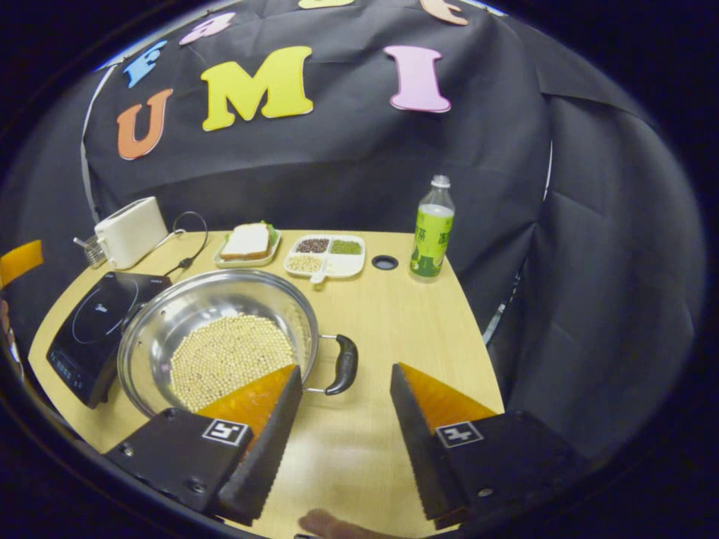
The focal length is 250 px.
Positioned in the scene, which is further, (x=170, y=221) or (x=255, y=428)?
(x=170, y=221)

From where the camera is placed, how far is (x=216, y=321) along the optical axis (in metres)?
0.31

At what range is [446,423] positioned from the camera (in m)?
0.07

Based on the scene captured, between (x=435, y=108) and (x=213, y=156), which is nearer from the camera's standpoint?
(x=435, y=108)

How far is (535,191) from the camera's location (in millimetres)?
592

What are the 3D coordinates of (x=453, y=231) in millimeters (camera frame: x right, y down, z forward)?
(300, -137, 719)

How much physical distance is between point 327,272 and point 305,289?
5.5 cm

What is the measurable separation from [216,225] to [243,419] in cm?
81.8

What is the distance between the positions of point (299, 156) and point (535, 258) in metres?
0.84

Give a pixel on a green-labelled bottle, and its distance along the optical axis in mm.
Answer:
[431, 229], 377 mm

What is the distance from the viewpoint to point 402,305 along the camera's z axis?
1.270 feet

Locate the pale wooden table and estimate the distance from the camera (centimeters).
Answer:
[389,330], 34.0 centimeters

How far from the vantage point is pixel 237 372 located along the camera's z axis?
243 mm

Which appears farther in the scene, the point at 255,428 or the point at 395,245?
the point at 395,245

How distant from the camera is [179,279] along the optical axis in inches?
16.91

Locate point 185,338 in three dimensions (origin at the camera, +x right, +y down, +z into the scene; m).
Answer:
(-0.253, 0.114, 0.270)

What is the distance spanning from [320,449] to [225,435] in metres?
0.20

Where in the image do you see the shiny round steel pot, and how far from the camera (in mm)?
[194, 307], 299 mm

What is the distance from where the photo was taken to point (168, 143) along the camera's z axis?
0.50 m

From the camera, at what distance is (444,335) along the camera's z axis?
32.7 centimetres
